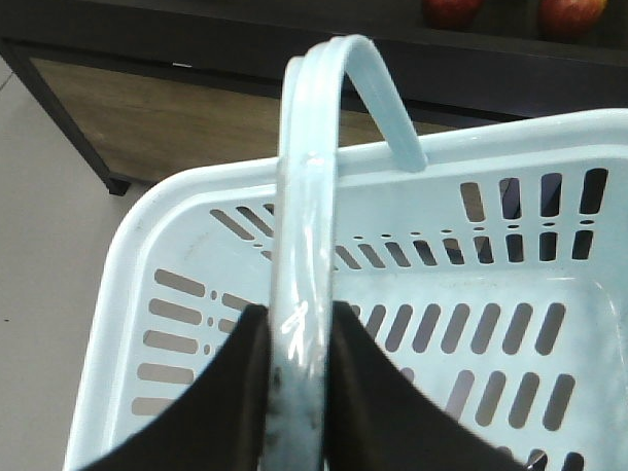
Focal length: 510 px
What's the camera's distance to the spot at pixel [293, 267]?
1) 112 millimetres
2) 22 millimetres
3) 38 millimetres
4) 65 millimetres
1
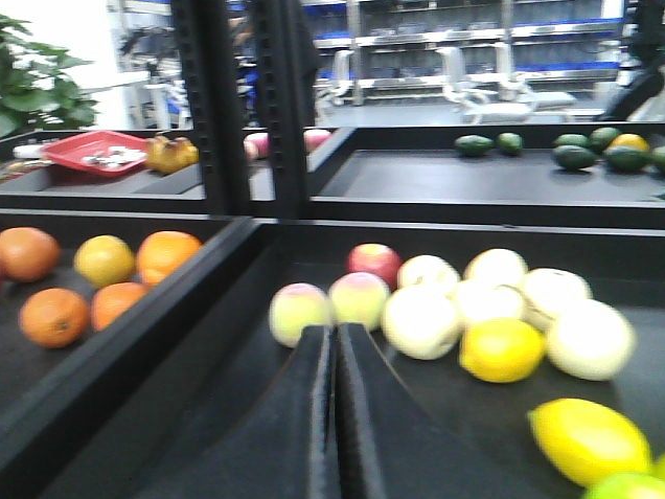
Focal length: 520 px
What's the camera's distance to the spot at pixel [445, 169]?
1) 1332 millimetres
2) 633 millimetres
1
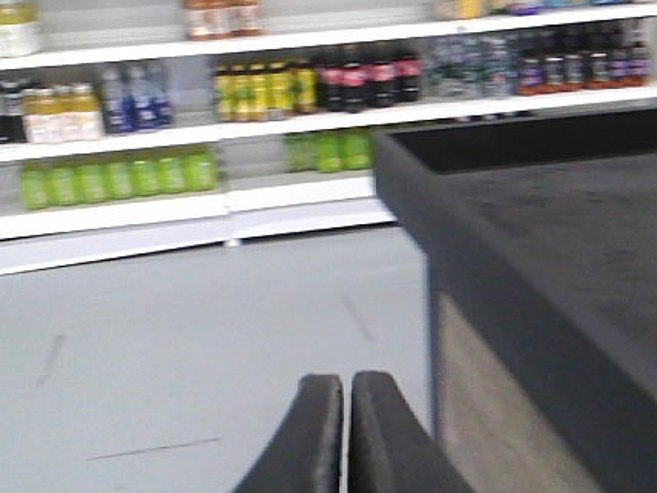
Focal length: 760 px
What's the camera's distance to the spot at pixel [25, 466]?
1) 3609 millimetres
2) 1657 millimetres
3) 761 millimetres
2
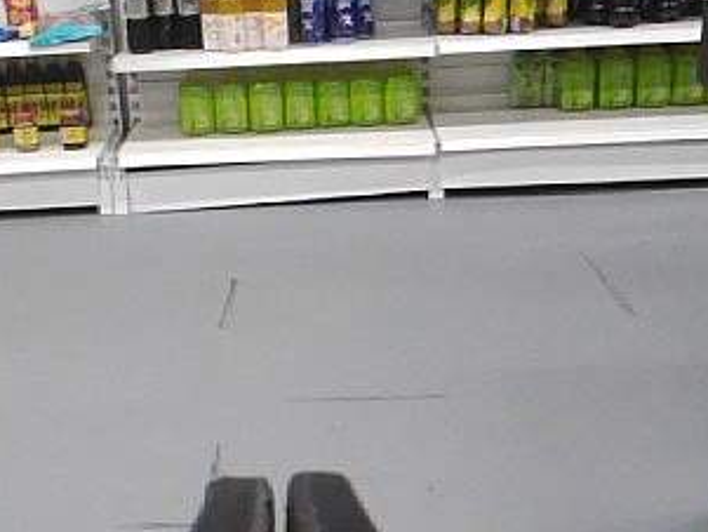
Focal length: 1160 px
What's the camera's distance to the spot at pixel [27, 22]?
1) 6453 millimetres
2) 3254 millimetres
2
